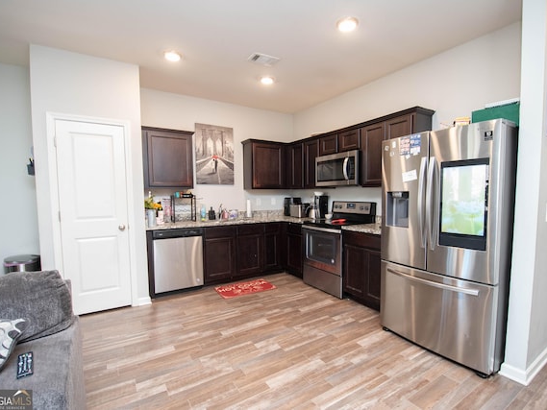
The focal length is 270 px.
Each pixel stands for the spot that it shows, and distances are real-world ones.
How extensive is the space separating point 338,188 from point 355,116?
3.64 ft

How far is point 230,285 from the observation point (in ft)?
12.7

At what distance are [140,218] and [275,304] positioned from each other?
6.25 ft

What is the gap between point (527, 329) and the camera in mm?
1823

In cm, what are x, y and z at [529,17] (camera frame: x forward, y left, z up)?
(177, -171, 125)

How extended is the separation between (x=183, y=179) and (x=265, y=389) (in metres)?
2.84

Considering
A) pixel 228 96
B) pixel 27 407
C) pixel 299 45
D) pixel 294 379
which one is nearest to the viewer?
pixel 27 407

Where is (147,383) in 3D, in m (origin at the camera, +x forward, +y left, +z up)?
(1.91, 0.88, -1.25)

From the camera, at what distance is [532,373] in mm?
1877

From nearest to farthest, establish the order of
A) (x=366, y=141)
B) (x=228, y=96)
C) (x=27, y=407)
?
1. (x=27, y=407)
2. (x=366, y=141)
3. (x=228, y=96)

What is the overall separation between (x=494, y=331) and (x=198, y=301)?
288 cm

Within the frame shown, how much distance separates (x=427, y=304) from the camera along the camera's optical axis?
220cm

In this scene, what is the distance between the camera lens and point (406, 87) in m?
3.31

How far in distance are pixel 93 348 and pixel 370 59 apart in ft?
13.1

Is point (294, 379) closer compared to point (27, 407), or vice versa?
point (27, 407)

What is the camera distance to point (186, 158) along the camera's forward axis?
12.5ft

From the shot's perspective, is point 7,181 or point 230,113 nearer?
point 7,181

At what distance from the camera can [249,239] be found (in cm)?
409

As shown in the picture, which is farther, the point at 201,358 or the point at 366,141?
the point at 366,141

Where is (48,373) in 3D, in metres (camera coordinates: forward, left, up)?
(1.15, 0.94, -0.71)

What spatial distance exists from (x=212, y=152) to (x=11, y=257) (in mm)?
2799

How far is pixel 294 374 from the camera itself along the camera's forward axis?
6.44 feet

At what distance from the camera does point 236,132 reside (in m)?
4.70
